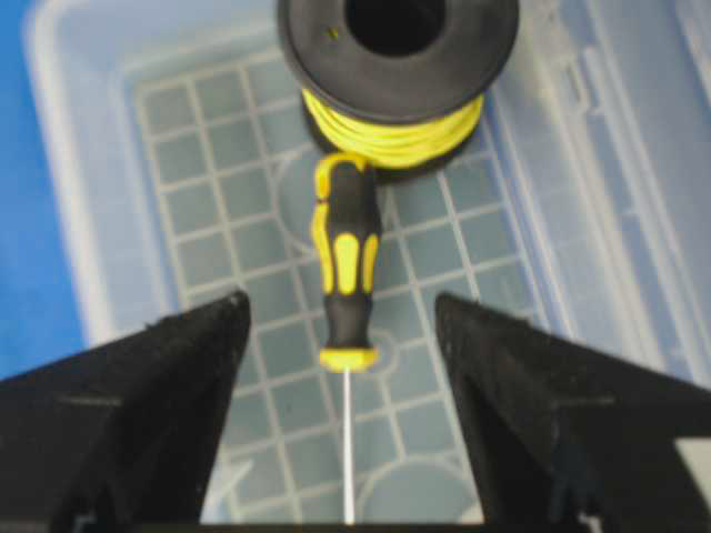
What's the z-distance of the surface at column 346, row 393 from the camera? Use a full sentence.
Measured from the camera, the surface at column 346, row 393 is 305 millimetres away.
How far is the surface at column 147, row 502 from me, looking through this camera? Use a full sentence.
The surface at column 147, row 502 has a depth from the camera of 116 millimetres.
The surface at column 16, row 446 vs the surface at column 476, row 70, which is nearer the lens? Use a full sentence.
Of the surface at column 16, row 446 and the surface at column 476, row 70, the shallower in depth is the surface at column 16, row 446.
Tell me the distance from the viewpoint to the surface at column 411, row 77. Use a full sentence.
The estimated depth of the surface at column 411, row 77 from the camera is 241 millimetres.
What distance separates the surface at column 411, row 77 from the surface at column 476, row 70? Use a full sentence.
In the real scene, the surface at column 411, row 77 and the surface at column 476, row 70 are separated by 21 millimetres, point to point.
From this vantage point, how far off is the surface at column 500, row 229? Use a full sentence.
The z-distance from the camera to the surface at column 500, row 229 is 316 millimetres.
